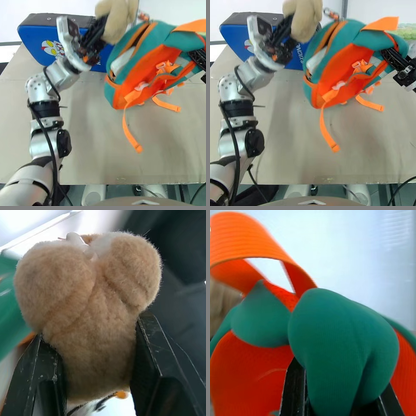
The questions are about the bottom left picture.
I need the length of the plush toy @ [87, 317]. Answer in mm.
Roughly 76 millimetres.
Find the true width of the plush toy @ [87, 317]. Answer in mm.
Roughly 48 millimetres.
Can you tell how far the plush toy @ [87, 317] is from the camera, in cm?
Roughly 6.8 centimetres.
